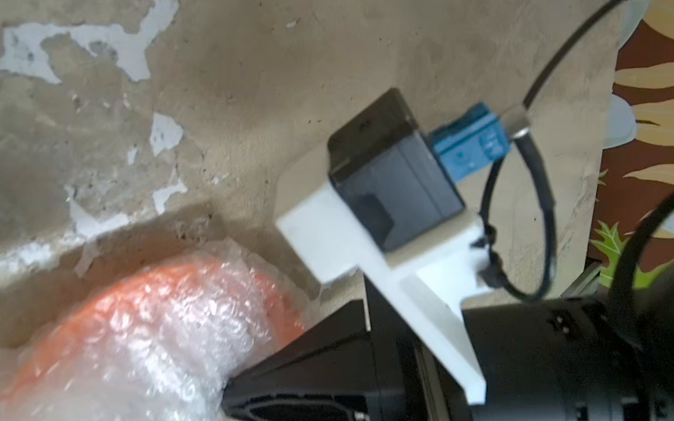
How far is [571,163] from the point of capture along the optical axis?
49.3 centimetres

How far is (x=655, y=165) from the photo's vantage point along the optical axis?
582mm

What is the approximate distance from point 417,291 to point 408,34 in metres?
0.171

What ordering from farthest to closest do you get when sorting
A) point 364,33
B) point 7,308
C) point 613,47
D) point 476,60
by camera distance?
point 613,47
point 476,60
point 364,33
point 7,308

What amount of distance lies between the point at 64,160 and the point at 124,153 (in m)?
0.021

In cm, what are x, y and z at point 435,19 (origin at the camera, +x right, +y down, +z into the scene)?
(5.6, -10.7, 26.2)

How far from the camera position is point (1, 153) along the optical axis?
0.111m

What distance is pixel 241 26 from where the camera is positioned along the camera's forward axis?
0.551 ft

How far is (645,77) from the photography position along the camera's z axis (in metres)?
0.570

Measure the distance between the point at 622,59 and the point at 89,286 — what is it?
666mm

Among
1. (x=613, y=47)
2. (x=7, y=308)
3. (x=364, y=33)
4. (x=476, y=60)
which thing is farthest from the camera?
(x=613, y=47)

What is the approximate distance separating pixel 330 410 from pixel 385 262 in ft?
0.316

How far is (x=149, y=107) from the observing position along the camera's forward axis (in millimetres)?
144

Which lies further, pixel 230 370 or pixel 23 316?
pixel 230 370

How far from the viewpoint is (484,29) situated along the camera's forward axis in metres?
0.308

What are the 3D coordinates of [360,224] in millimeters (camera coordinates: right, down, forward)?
(5, 4, 106)

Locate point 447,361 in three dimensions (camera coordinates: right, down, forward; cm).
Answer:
(3.4, 4.6, 12.7)

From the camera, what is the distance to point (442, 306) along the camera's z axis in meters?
0.133

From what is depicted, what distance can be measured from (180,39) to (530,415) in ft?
0.593

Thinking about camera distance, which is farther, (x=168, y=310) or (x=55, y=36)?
(x=168, y=310)

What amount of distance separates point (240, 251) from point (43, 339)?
86 mm

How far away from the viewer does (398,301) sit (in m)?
0.117

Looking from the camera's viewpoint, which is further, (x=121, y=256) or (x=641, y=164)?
(x=641, y=164)
